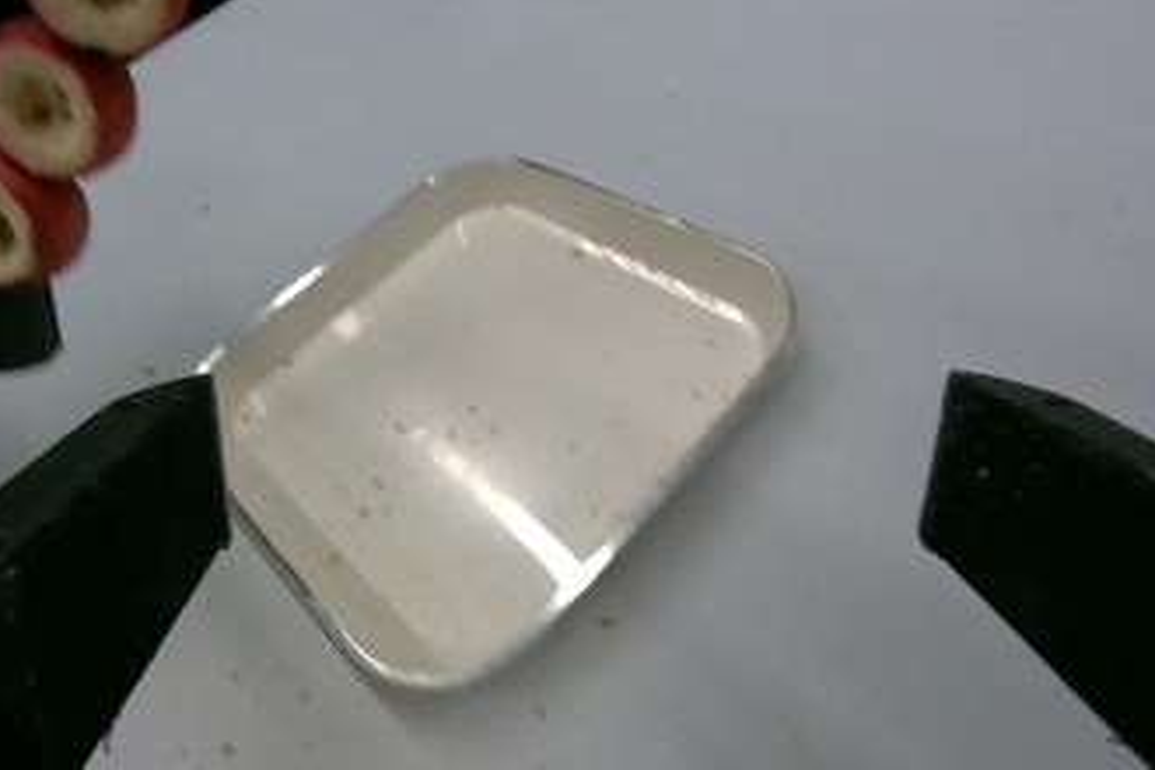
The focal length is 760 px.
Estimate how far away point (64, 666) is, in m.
0.064
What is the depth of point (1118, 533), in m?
0.068
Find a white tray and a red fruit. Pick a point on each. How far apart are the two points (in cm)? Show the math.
White tray: at (484, 383), depth ≈ 23.4 cm
Red fruit: at (54, 92), depth ≈ 15.3 cm
Gap across the image ≈ 10.6 cm
Depth gap = 23.4 - 15.3 = 8.1 cm
Straight-line distance = √(gap across the image² + depth gap²) = √(10.6² + 8.1²) = 13.3 cm
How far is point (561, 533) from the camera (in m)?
0.195
